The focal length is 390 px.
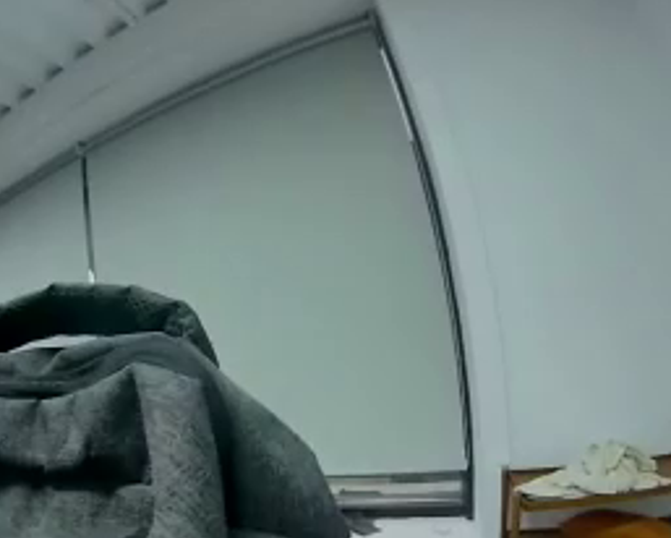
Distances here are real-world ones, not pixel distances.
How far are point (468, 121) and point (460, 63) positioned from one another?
317mm

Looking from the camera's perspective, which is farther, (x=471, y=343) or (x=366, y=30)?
(x=366, y=30)

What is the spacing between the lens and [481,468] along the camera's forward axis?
6.031ft

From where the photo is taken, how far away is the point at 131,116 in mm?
2593

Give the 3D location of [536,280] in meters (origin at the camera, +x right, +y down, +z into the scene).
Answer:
(0.915, 0.035, 1.879)

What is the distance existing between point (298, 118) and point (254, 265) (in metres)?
0.924

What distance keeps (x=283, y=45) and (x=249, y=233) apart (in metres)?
1.244

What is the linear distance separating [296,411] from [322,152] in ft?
4.910

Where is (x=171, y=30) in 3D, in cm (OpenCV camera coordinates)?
(-90.4, -154.9, 221.7)

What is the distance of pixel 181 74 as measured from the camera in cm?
243.8

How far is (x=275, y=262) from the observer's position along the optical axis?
2.336m

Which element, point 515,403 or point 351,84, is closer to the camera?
point 515,403

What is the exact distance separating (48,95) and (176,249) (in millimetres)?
1623

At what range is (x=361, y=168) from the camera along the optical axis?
232.5 cm

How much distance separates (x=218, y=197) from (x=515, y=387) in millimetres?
1926

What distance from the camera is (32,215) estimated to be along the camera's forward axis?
267.7cm

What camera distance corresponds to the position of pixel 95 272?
2516mm

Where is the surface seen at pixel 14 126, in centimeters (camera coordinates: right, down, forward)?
(-241.4, -127.6, 242.0)

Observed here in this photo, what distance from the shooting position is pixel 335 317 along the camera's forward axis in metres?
2.250

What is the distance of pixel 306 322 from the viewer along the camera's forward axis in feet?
7.444

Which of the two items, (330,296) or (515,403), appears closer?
(515,403)
